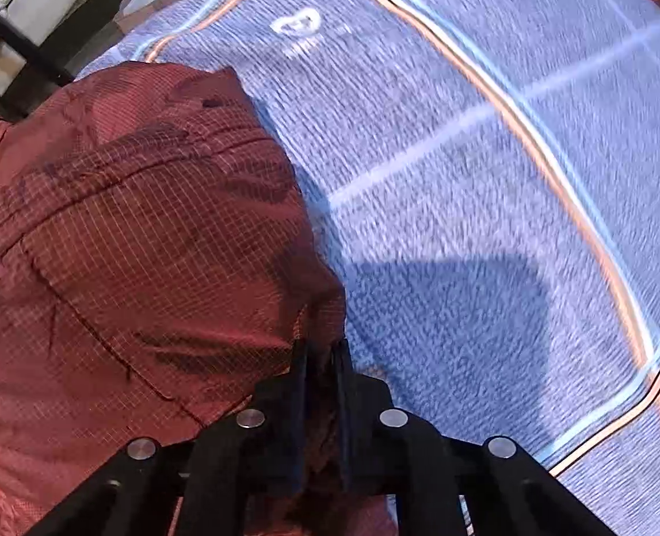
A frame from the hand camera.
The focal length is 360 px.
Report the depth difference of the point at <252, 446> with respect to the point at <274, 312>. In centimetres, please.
-4.0 cm
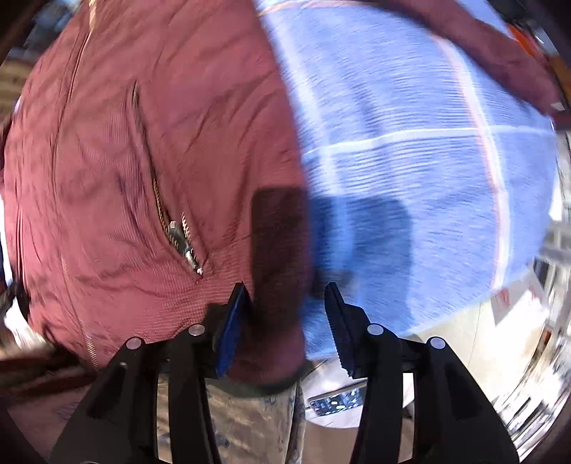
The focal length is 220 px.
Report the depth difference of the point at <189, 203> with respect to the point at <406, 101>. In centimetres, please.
3.7 cm
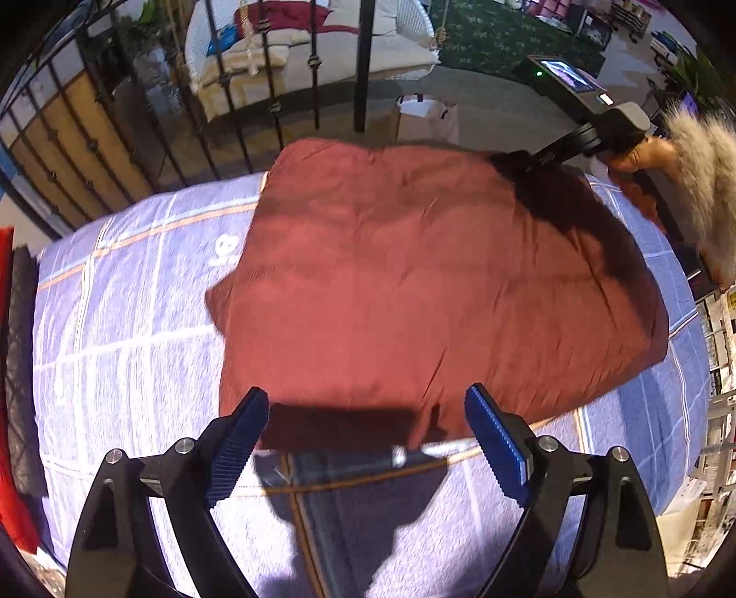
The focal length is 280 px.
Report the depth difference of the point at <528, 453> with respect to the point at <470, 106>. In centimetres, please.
-130.8 cm
